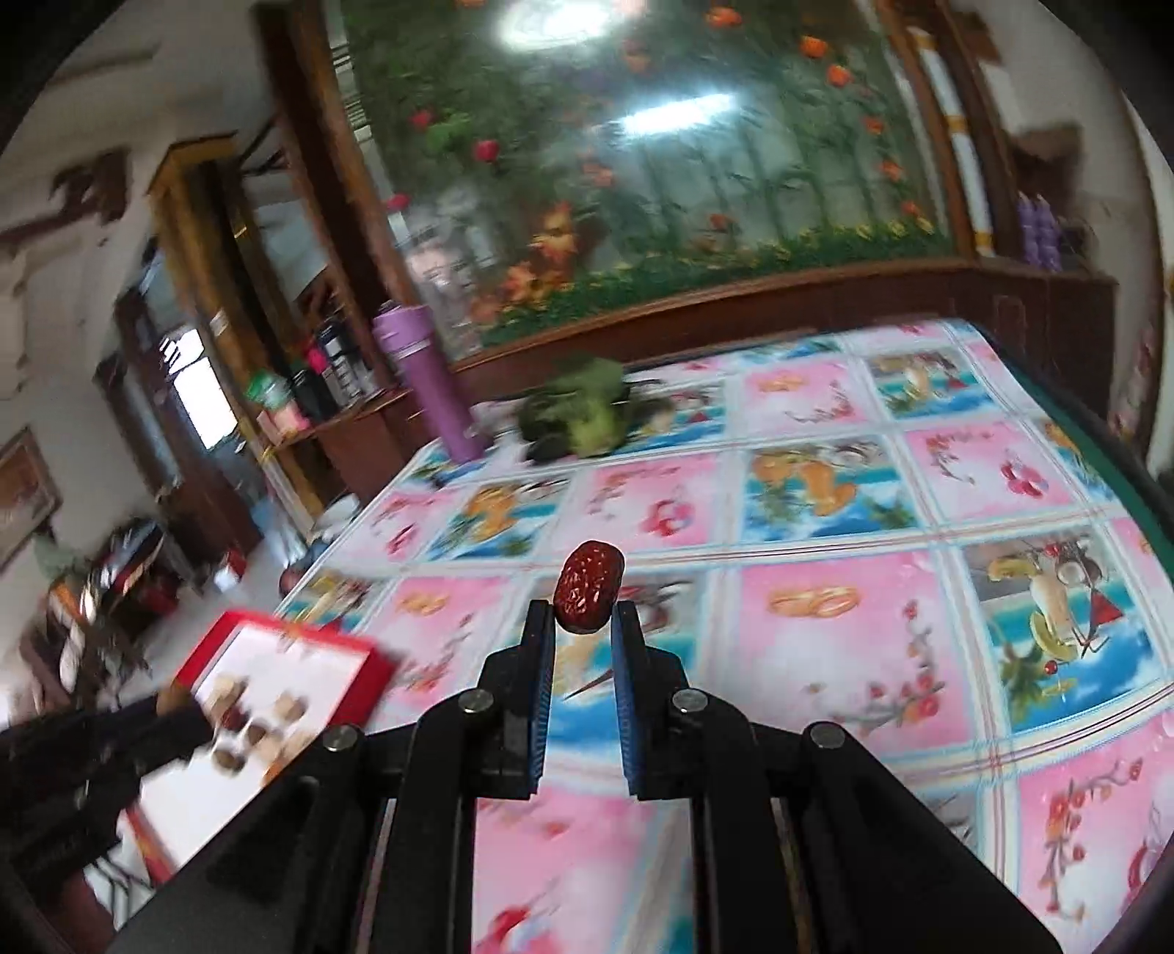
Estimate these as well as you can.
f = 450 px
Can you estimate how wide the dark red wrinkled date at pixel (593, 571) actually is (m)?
0.016 m
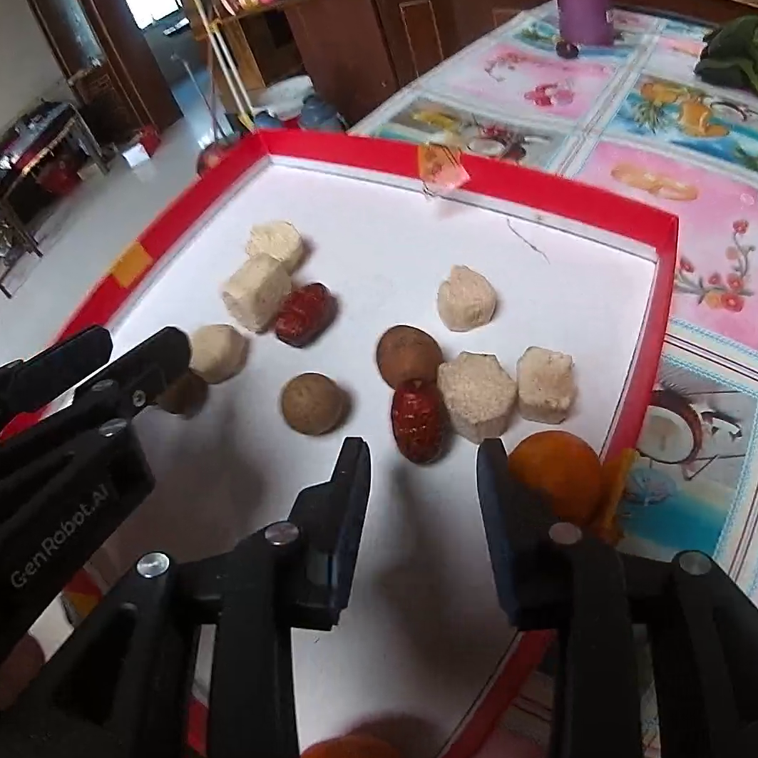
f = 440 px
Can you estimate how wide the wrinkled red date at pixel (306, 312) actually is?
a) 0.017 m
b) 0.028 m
b
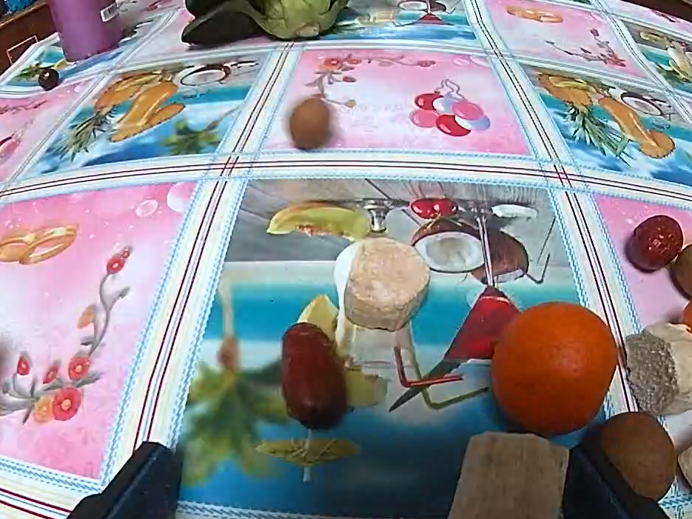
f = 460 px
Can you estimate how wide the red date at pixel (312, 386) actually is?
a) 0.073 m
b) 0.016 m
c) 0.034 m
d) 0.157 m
b
